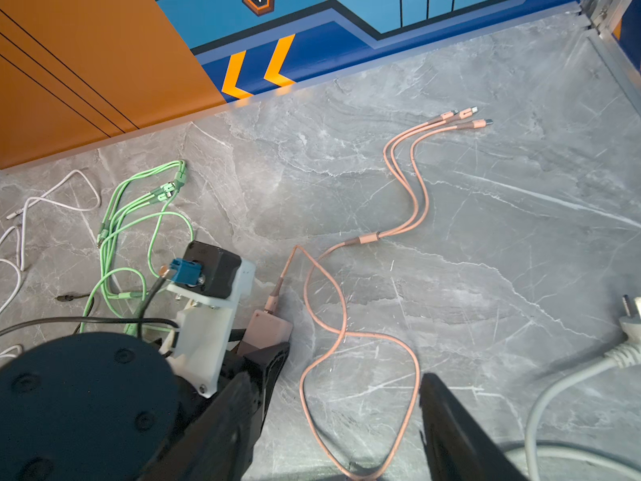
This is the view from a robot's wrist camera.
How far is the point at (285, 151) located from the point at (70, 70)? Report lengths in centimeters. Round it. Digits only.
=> 39
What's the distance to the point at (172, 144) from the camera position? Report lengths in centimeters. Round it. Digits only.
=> 48
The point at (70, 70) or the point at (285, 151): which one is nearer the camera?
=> point at (285, 151)
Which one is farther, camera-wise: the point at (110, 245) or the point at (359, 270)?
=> point at (110, 245)
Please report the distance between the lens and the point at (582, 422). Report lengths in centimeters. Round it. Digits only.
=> 20
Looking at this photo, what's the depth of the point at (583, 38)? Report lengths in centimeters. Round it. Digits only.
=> 32
